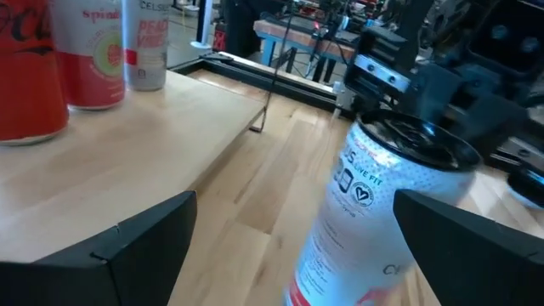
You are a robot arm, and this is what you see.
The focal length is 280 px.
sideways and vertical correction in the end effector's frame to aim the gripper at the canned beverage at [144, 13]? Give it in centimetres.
Shift 15 centimetres to the left and 10 centimetres up.
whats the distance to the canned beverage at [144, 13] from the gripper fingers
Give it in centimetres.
About 29 centimetres from the canned beverage at [144, 13].
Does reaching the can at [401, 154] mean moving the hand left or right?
Right for the can at [401, 154].
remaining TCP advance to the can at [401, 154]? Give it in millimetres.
7 millimetres or so.
